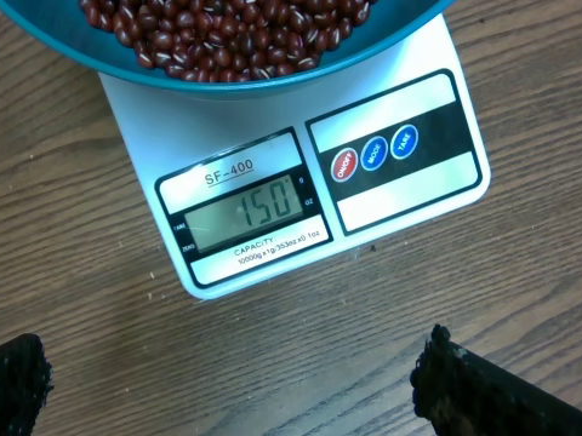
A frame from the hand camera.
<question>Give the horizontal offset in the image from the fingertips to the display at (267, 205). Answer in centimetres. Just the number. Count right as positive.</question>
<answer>1.3</answer>
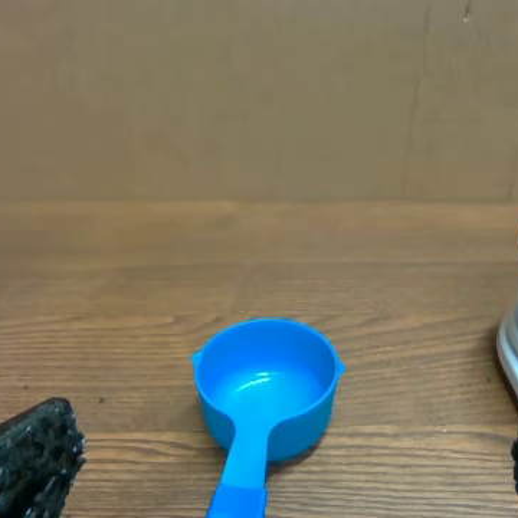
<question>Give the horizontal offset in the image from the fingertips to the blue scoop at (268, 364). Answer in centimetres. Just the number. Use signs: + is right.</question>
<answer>-2.9</answer>
